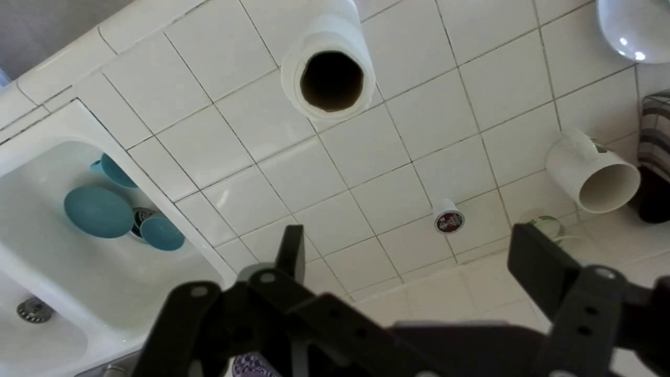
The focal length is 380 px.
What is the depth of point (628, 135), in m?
0.603
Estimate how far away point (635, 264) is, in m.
0.620
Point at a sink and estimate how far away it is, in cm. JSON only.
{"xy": [94, 282], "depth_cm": 88.7}
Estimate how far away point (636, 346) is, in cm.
11.5
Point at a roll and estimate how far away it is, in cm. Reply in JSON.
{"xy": [335, 39], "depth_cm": 26.3}
